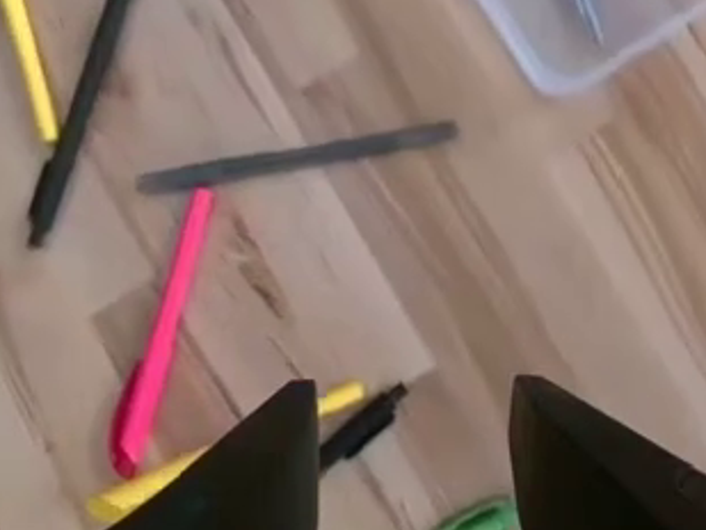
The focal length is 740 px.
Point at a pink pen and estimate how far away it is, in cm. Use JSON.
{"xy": [151, 371], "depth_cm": 34.0}
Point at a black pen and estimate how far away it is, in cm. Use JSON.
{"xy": [55, 177], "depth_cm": 35.2}
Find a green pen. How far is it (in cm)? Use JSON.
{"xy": [487, 522], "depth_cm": 32.8}
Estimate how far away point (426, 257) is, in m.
0.34
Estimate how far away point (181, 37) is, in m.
0.36
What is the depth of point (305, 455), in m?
0.08
